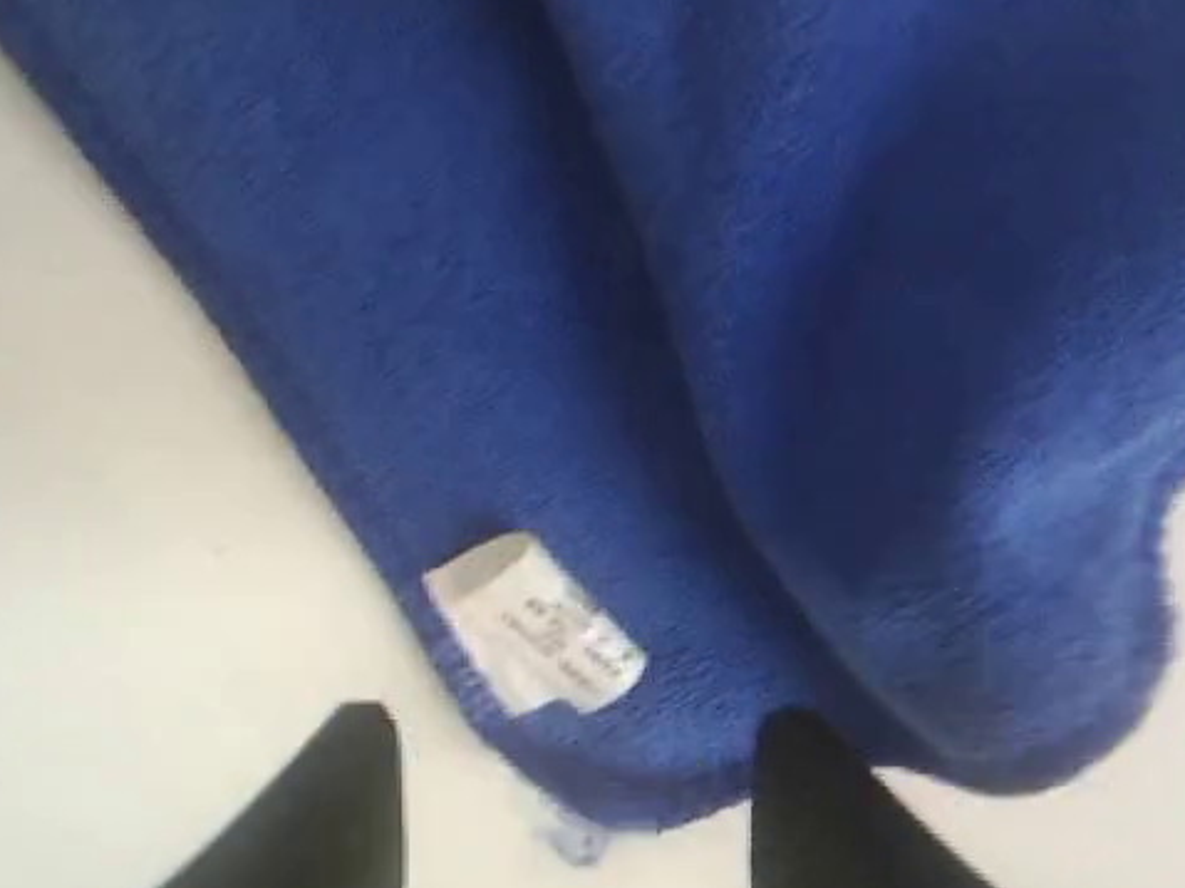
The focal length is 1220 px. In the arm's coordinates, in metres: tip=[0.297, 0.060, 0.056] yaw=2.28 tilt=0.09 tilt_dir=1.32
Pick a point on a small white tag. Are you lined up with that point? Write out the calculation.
Small white tag: pixel (534, 636)
Spot straight below the gripper: (549, 579)
Gap right in the image ≈ -0.002 m
Gap up in the image ≈ -0.009 m
Image right, in the arm's axes = (cos(yaw), sin(yaw)) = (cos(2.28), sin(2.28)) = (-0.651, 0.759)
Image up, in the arm's axes = (-sin(yaw), cos(yaw)) = (-0.759, -0.651)
Move = gap right * image right + gap up * image up = -0.002 * (-0.651, 0.759) + (-0.009) * (-0.759, -0.651) = (0.008, 0.004) m
Goal = tip + move = (0.297, 0.060) + (0.008, 0.004) = (0.305, 0.064) m
Length of the move = sqrt(0.008^2 + 0.004^2) = 0.009 m
Lined up (within 0.02 m)? 0.009 < 0.02, so yes
